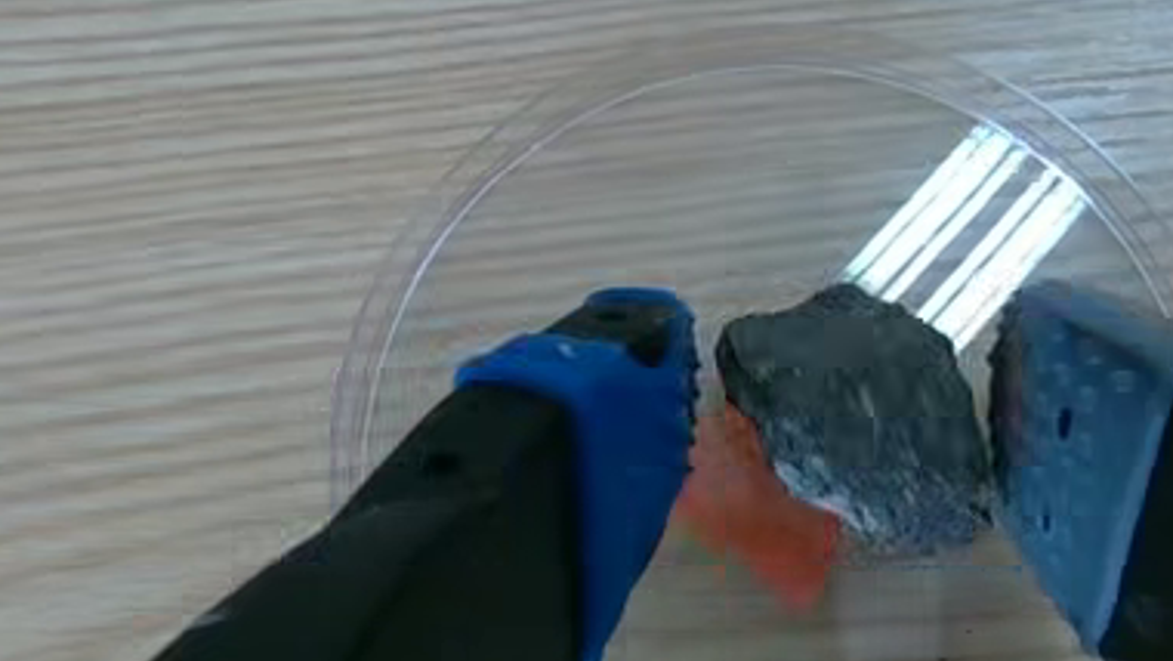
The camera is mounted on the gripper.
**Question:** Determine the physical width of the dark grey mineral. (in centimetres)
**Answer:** 2.4 cm

